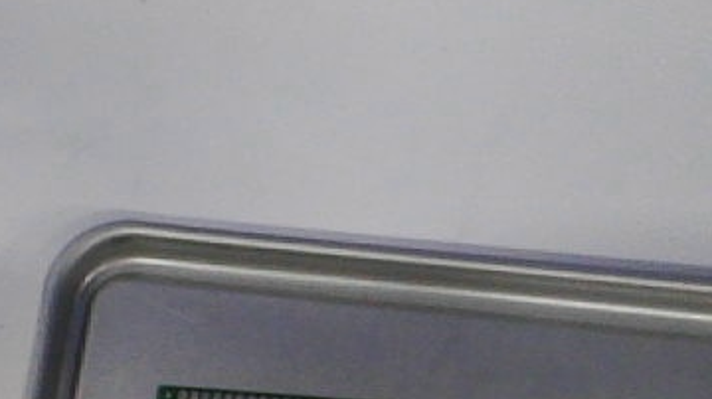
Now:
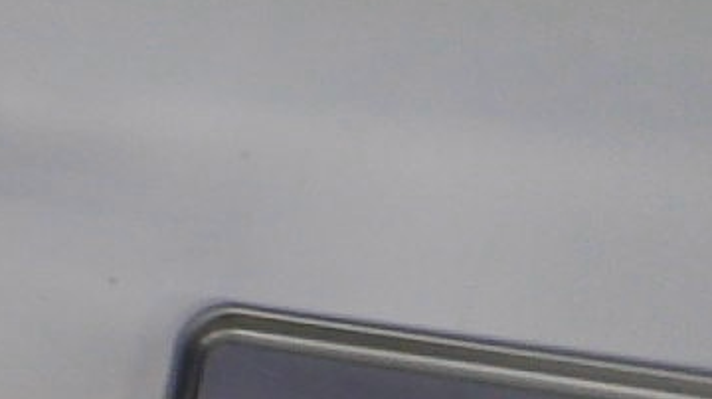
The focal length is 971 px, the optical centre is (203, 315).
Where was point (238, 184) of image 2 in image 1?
[132, 43]
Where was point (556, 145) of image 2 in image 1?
out of view
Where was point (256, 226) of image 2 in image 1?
[160, 102]
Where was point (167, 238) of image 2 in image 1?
[32, 125]
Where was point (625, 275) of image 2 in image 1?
[691, 151]
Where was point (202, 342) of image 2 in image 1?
[87, 279]
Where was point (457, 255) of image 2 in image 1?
[450, 133]
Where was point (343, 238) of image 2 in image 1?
[285, 115]
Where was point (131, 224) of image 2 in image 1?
out of view
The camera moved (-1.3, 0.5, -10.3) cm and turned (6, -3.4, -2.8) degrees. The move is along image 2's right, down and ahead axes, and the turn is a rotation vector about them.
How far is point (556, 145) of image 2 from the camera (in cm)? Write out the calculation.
In image 1: out of view, so can't triangulate
Estimated depth ~ 34.6 cm
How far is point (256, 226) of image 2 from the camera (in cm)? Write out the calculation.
In image 1: (160, 102)
Lens distortion: small
Without the rotation = (160, 102) rotated by (-6, 3.4, 2.8) degrees = (226, 206)
Shift in x = 226 - 256 = -30 px
Pixels from centre = 226 - 203 = 23 px
Depth = (focal length * move right - pixels from centre * move ahead) / shift = (971 * (-1.3) - 23 * (-10.3)) / (-30) = (-1262.3 - (-236.9)) / (-30) = -1025.4 / (-30) = 34.2 cm
